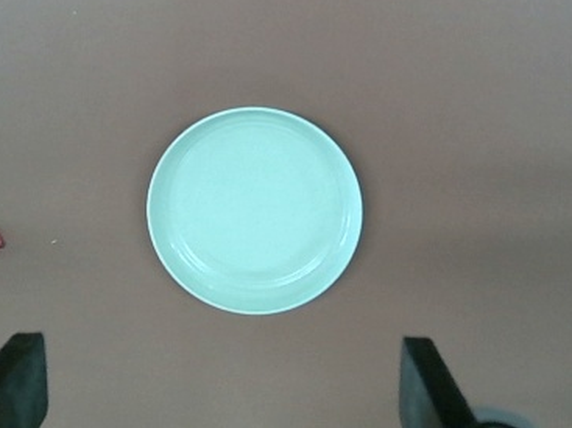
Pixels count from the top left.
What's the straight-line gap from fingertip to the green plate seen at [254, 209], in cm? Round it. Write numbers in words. forty-one centimetres
